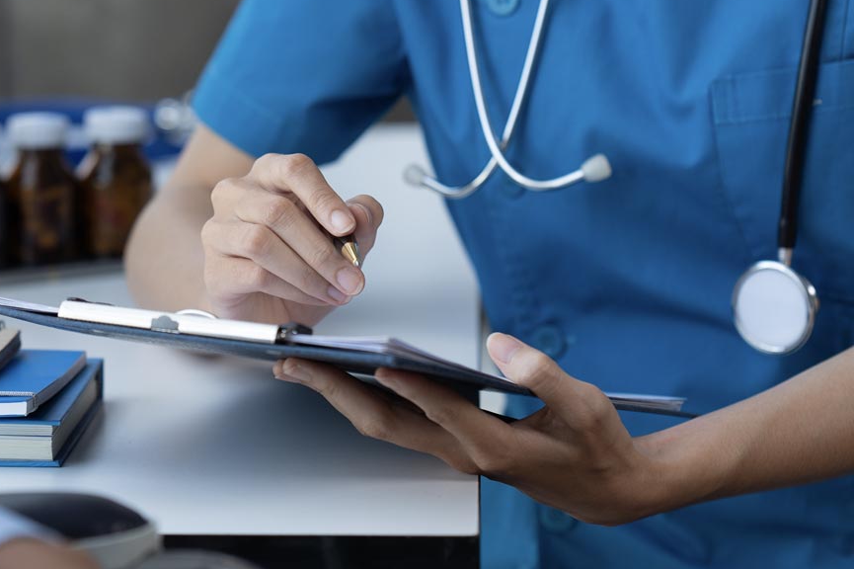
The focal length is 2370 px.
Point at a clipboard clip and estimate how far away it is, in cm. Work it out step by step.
Position in the image: (181, 322)
Opposite edges: (60, 307), (309, 334)
Span in the image = sqrt((309 - 60)**2 + (334 - 307)**2) = 250 px
Actual span ~ 11.4 cm
Depth = focal length * actual span / span in the image = 2370 * 11.4 / 250 = 108.1 cm
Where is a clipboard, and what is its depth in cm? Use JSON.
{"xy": [271, 345], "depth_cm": 103.3}
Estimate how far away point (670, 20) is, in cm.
130.6
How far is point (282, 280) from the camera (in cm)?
121.2
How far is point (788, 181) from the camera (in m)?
1.264
